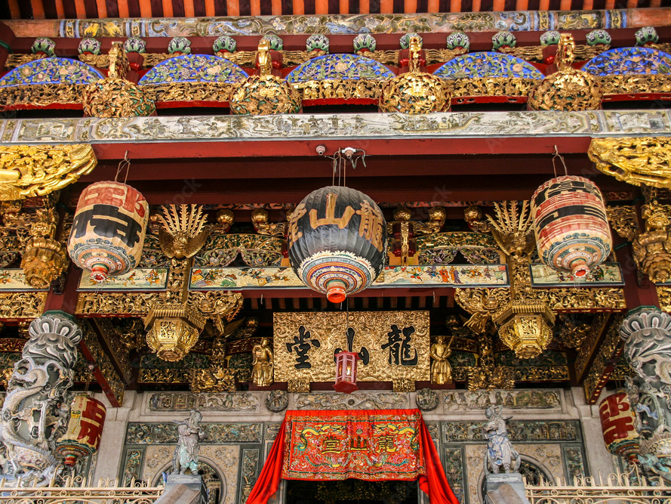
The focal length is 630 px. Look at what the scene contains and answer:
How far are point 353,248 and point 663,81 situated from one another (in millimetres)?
3547

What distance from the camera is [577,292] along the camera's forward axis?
635cm

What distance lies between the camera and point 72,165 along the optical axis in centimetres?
523

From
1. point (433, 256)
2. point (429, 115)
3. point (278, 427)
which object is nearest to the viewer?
point (429, 115)

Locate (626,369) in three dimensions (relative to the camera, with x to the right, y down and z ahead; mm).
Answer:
(3473, 1395, 7571)

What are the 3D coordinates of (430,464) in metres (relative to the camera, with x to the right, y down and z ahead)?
(1.09, 2.44, 7.25)

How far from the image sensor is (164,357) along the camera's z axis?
20.2 feet

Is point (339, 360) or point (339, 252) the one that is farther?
point (339, 360)

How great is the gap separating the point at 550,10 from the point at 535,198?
2476 mm

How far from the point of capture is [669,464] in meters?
4.98

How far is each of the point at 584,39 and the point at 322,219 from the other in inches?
142

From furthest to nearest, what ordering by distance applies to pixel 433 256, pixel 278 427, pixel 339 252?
pixel 278 427 > pixel 433 256 > pixel 339 252

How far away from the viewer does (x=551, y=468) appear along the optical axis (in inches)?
295

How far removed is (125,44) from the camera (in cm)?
634

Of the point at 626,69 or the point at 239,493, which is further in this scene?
the point at 239,493

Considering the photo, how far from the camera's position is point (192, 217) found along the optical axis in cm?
651

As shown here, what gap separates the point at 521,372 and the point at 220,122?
197 inches

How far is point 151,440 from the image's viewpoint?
25.7 feet

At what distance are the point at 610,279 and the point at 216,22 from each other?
4.79 m

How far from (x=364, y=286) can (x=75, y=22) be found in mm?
4280

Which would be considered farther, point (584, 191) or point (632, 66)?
point (632, 66)

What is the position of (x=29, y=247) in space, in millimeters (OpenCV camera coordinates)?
(-2970, -44, 6028)

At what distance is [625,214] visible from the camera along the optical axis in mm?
6261
